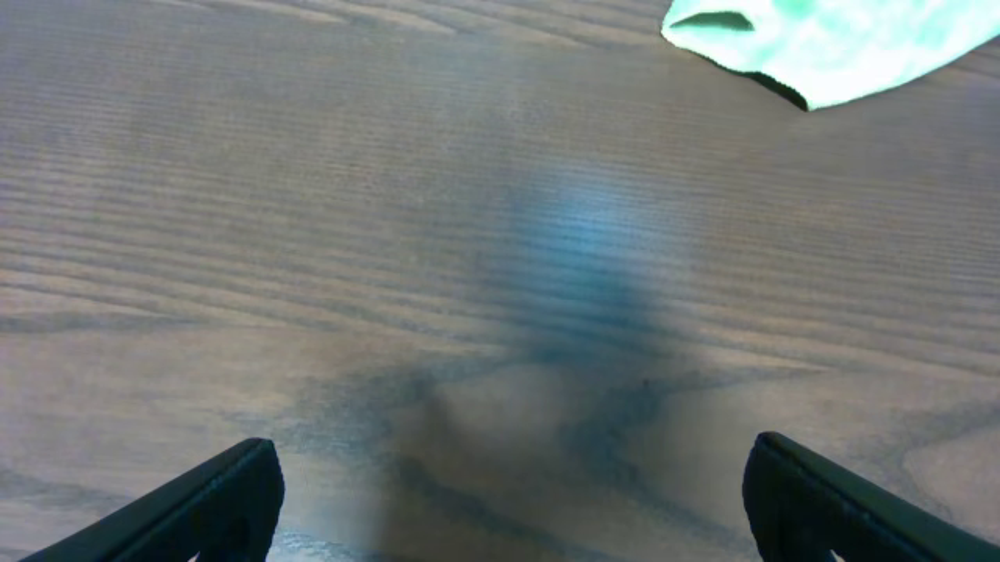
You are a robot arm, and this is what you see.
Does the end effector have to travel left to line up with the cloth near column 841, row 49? no
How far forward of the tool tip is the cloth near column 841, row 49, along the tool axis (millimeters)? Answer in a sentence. Looking down the gripper's axis, the fingertips are behind the cloth near column 841, row 49 by 241 millimeters.
